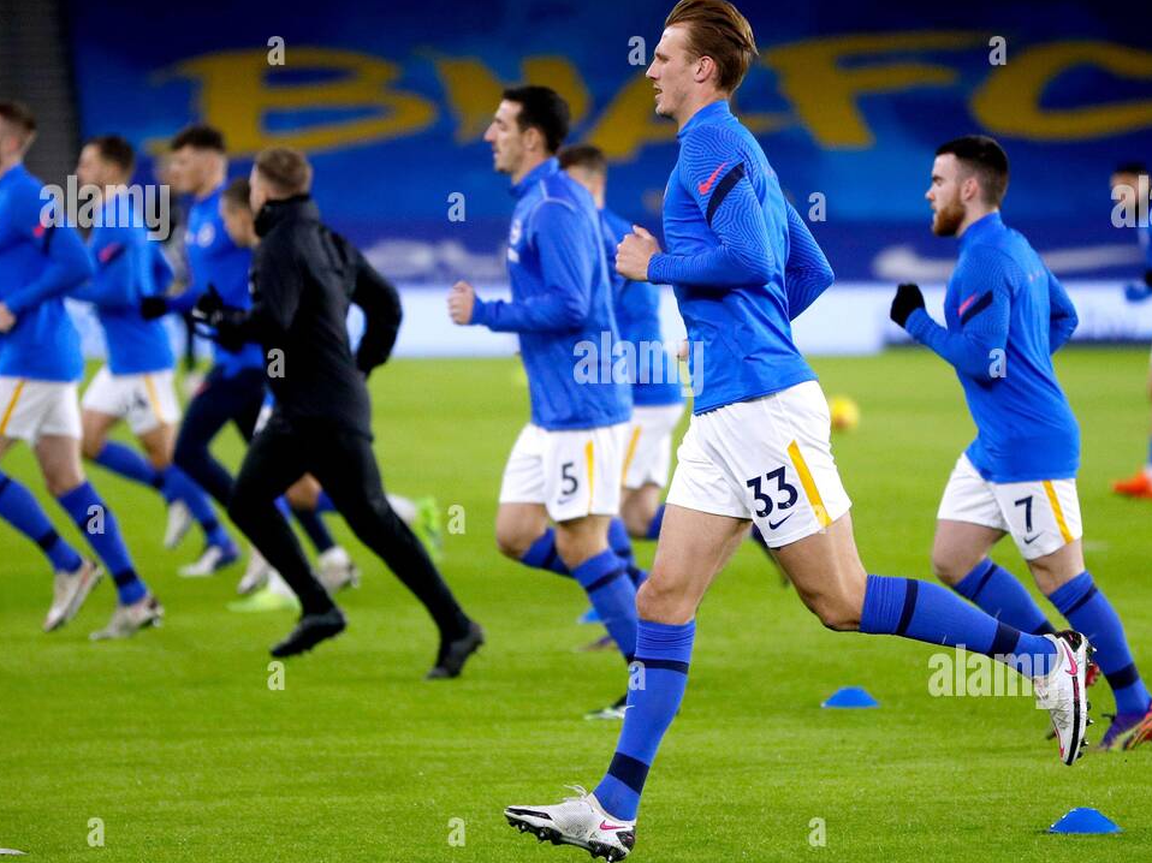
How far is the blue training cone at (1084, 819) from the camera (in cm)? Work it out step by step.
Endpoints: (1048, 828), (1120, 829)
Actual span: about 22.1 cm
Span in the image = sqrt((1120 - 1048)^2 + (829 - 828)^2) = 72 px
Focal length: about 2240 px
Distance from the camera = focal length * actual span / span in the image = 2240 * 22.1 / 72 = 687.6 cm
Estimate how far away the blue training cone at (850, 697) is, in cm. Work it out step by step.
Endpoints: (821, 703), (878, 703)
Actual span: about 23.4 cm
Span in the image = 878 - 821 = 57 px
Distance from the camera = focal length * actual span / span in the image = 2240 * 23.4 / 57 = 919.6 cm
